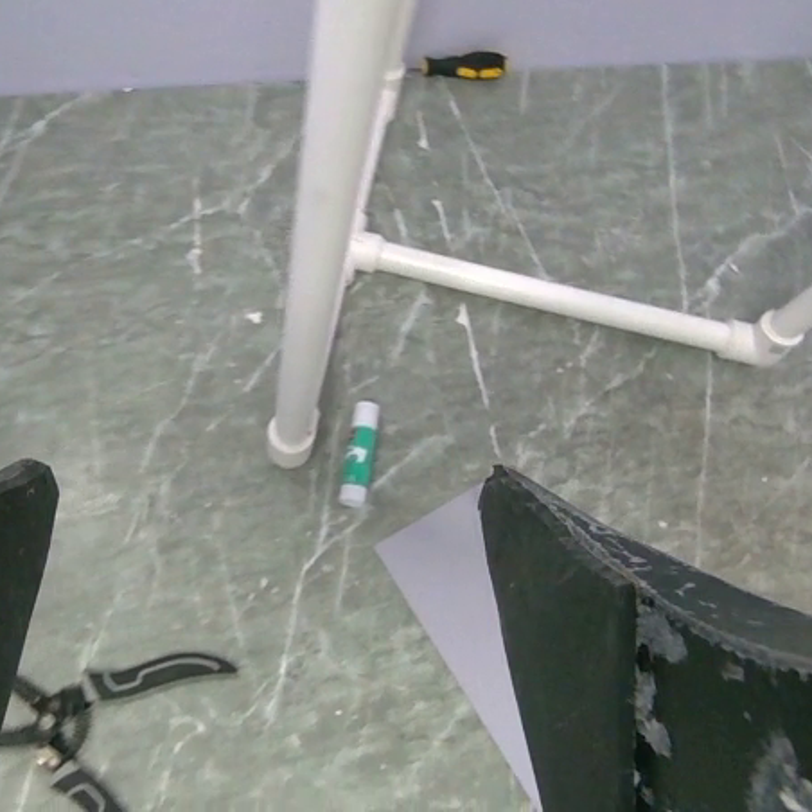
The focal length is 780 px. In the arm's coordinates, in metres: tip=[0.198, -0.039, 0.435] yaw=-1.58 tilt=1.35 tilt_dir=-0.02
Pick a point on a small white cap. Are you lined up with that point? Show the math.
Small white cap: at (349, 496)
Spot straight below the gripper: (250, 690)
Error right in the image ≈ 0.068 m
Error up in the image ≈ 0.137 m
Image right, in the arm's axes = (cos(yaw), sin(yaw)) = (cos(-1.58), sin(-1.58)) = (-0.009, -1.000)
Image up, in the arm's axes = (-sin(yaw), cos(yaw)) = (1.000, -0.009)
Move = error right × image right + error up × image up = 0.068 × (-0.009, -1.000) + 0.137 × (1.000, -0.009) = (0.136, -0.069) m
New position = tip + move = (0.198, -0.039) + (0.136, -0.069) = (0.334, -0.108) m
Length of the move = √(0.136² + (-0.069)²) = 0.153 m
Lined up (within 0.02 m)? 0.153 ≥ 0.02, so no
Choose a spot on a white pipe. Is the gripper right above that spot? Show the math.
White pipe: at (340, 74)
Spot straight below the gripper: (250, 690)
Error right in the image ≈ 0.020 m
Error up in the image ≈ 0.152 m
Image right, in the arm's axes = (cos(yaw), sin(yaw)) = (cos(-1.58), sin(-1.58)) = (-0.009, -1.000)
Image up, in the arm's axes = (-sin(yaw), cos(yaw)) = (1.000, -0.009)
Move = error right × image right + error up × image up = 0.020 × (-0.009, -1.000) + 0.152 × (1.000, -0.009) = (0.152, -0.021) m
New position = tip + move = (0.198, -0.039) + (0.152, -0.021) = (0.350, -0.060) m
Length of the move = √(0.152² + (-0.021)²) = 0.153 m
Lined up (within 0.02 m)? 0.153 ≥ 0.02, so no
